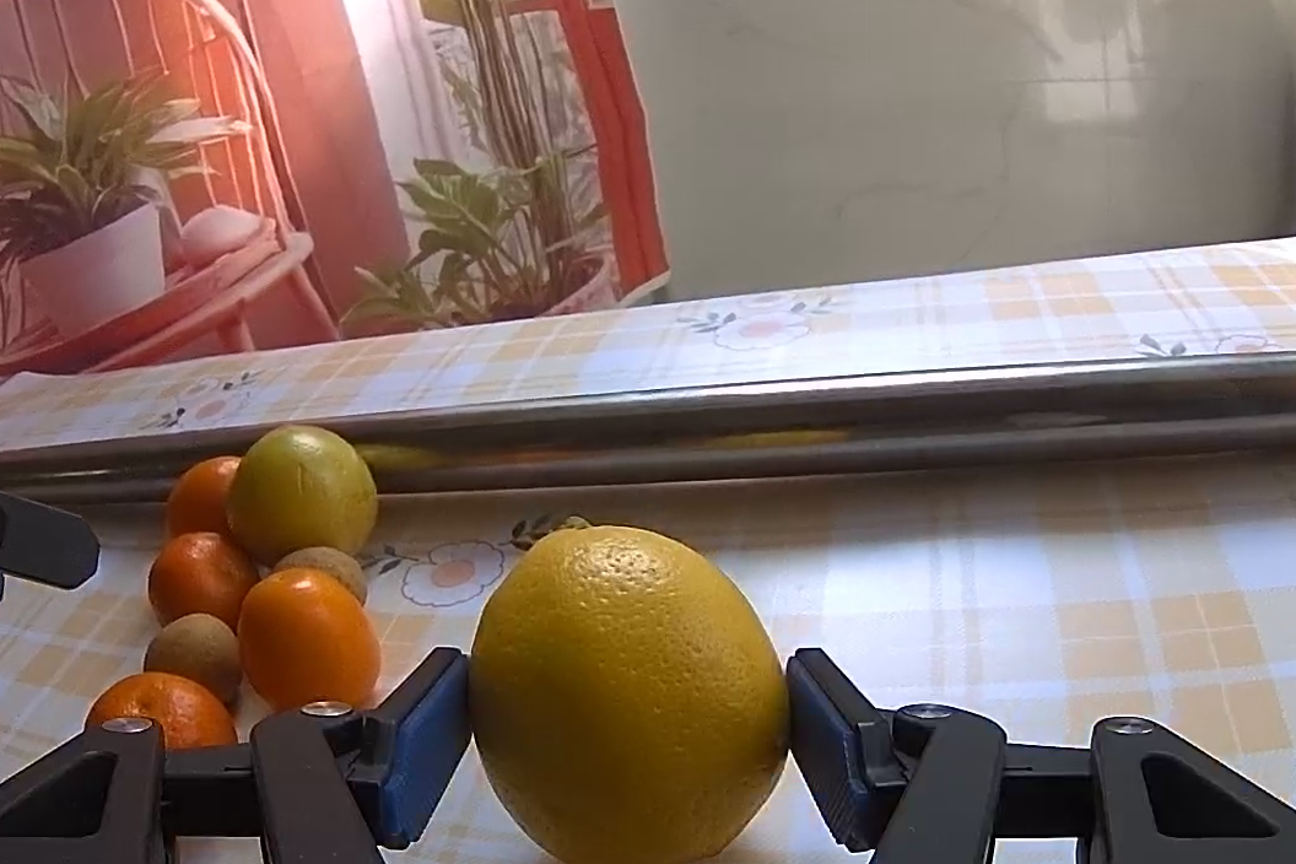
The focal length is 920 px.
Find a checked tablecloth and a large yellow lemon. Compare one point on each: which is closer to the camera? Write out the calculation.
Checked tablecloth: at (1221, 637), depth ~ 17.2 cm
Large yellow lemon: at (630, 698), depth ~ 11.8 cm
Depths: 11.8 < 17.2
Closer: large yellow lemon
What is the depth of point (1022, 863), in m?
0.137
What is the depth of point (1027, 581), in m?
0.206
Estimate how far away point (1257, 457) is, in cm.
21.6
